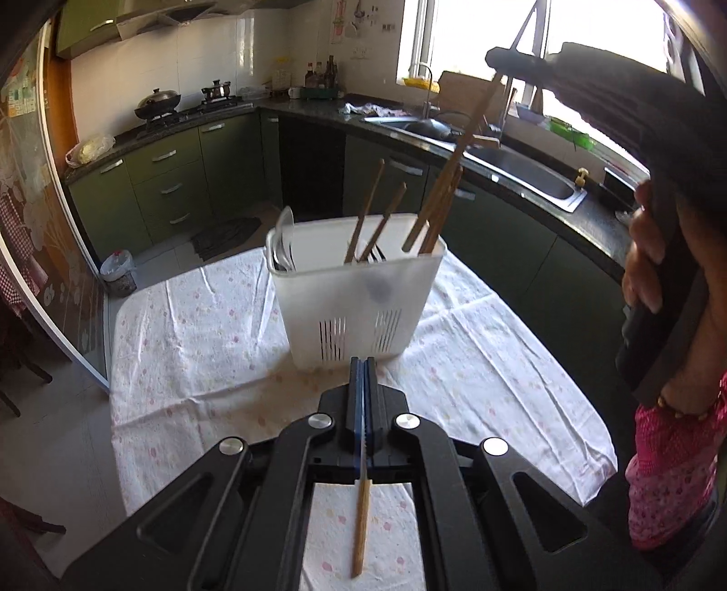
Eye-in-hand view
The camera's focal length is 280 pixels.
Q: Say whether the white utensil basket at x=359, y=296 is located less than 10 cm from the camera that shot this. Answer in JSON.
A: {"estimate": false}
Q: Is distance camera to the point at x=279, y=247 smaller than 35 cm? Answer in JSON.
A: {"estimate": true}
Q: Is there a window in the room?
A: Yes, there is a bright window above the counter.
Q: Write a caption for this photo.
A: A black gripper works at a cloth-covered table in a home kitchen.
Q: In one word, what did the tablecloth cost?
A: Unknown
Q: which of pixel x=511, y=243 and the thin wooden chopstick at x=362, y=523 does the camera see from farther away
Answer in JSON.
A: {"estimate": "pixel x=511, y=243"}
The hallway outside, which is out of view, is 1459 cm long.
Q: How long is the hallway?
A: 1459 cm
